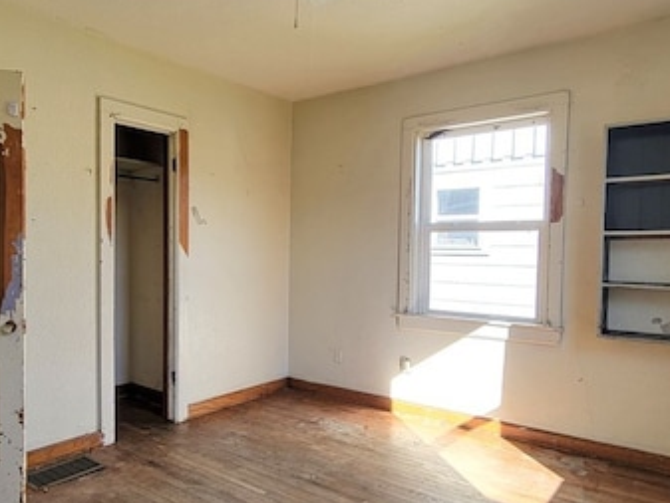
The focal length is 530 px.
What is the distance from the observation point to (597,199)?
3391mm

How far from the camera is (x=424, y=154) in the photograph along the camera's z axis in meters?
4.14

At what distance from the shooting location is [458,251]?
4.02 metres

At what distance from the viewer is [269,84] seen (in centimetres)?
427

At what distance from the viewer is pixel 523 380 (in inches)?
142

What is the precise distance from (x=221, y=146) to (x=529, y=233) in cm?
233

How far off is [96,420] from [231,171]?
6.83 ft

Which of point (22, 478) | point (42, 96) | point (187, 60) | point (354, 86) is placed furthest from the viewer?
point (354, 86)

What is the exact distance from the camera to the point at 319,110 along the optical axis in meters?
4.62

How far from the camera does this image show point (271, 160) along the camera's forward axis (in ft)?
15.0

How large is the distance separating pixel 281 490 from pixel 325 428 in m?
1.02

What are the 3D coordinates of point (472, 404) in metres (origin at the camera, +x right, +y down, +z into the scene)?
(0.96, 1.10, 3.81)

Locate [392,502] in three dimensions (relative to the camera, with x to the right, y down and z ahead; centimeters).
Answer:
(29, 130, 270)

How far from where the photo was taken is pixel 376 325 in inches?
168

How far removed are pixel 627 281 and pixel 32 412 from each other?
353 centimetres

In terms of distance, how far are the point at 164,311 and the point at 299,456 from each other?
1.51 meters

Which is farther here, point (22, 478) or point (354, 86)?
point (354, 86)

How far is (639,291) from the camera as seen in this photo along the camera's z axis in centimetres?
330

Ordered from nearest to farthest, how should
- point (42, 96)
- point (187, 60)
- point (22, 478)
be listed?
point (22, 478) → point (42, 96) → point (187, 60)

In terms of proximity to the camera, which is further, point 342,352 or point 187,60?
point 342,352

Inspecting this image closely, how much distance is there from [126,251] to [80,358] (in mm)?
1437

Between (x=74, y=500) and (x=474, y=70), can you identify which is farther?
(x=474, y=70)

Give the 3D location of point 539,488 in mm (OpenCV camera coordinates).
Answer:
(1098, 1293, 2920)
